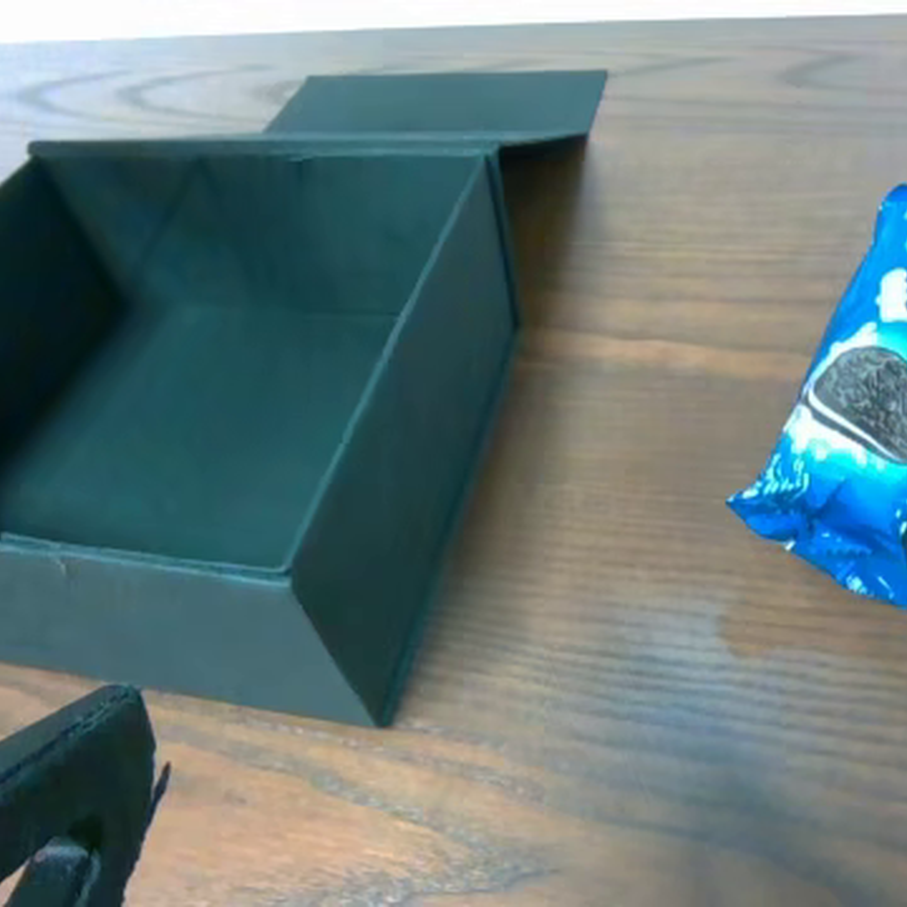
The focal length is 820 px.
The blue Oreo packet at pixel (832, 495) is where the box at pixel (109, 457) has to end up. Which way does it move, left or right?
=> right
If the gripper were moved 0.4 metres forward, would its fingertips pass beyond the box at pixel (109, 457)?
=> yep
